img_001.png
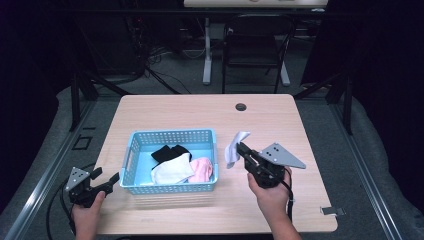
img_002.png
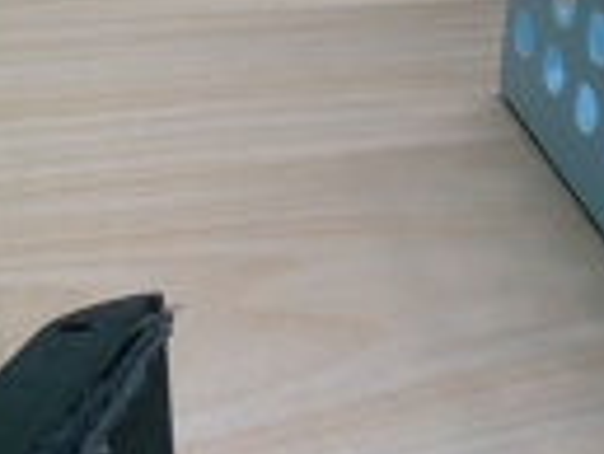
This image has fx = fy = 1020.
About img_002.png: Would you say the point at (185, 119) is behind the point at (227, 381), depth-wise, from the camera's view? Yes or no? Yes.
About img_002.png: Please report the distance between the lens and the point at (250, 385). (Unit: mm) 180mm.
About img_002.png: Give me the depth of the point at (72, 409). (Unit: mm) 76mm.
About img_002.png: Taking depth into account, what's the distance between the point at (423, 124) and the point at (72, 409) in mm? 177mm.
